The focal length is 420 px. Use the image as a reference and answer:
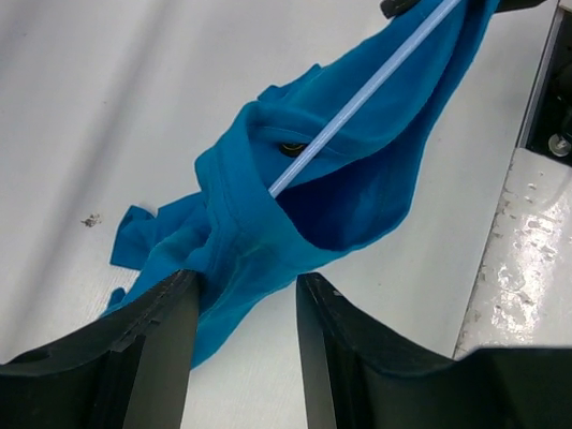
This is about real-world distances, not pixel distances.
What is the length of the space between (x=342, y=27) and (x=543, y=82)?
0.868 feet

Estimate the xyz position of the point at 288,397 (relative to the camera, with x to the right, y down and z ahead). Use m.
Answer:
(0.002, 0.202, 0.455)

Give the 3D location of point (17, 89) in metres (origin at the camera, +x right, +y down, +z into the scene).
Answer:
(-0.317, -0.148, 0.479)

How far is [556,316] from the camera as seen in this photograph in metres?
0.51

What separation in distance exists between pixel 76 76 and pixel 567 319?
65.0cm

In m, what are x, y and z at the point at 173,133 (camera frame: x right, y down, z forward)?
(-0.133, -0.095, 0.492)

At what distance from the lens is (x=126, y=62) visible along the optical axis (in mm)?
500

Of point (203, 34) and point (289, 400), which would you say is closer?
point (289, 400)

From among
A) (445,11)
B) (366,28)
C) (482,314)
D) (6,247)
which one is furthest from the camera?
(366,28)

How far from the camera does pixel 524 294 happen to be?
0.51 meters

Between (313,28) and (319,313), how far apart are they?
0.50 metres

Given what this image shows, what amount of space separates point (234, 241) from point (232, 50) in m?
0.43

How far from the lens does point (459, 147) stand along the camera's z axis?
1.741ft

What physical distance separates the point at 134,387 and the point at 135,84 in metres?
0.48

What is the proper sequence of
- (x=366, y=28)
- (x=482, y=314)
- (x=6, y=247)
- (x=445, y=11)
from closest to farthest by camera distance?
(x=445, y=11)
(x=6, y=247)
(x=482, y=314)
(x=366, y=28)

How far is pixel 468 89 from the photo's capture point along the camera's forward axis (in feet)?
1.79

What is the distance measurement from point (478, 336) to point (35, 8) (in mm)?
658

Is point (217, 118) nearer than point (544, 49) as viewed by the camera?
Yes

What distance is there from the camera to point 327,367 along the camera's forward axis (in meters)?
0.09

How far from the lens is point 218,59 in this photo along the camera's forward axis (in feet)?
1.69

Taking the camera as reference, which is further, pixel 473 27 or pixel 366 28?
pixel 366 28

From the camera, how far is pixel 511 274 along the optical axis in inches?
20.04

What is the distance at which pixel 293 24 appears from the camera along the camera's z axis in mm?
533
